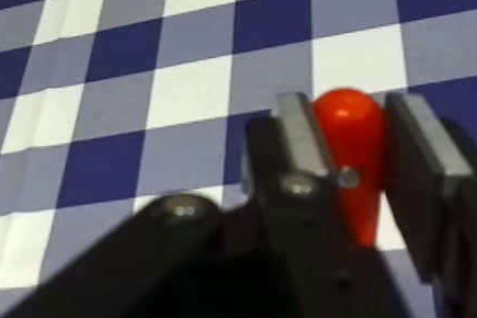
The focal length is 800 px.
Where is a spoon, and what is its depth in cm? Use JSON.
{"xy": [355, 147], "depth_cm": 16.4}
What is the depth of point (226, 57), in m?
0.422
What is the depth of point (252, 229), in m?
0.126
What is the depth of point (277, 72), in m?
0.400
